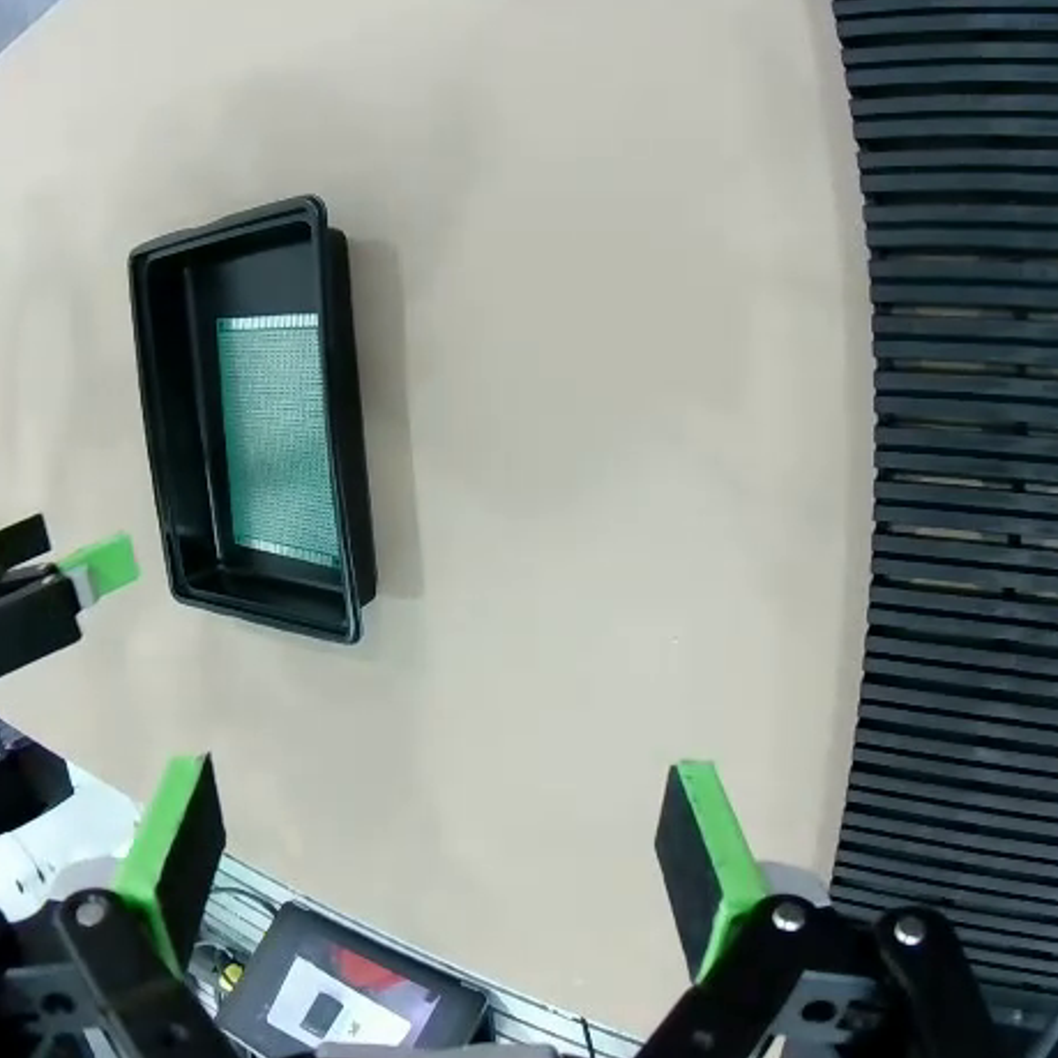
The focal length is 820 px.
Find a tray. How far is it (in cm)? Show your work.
Position in the image: (164, 413)
Edges: (234, 215), (271, 628)
Size in pixels = sqrt((271 - 234)^2 + (628 - 215)^2) = 415 px
Physical size: about 19.2 cm
Depth = focal length * physical size / size in pixels = 820 * 19.2 / 415 = 37.9 cm
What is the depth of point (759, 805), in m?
0.29
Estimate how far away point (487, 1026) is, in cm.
63.5
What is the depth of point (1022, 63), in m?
0.15
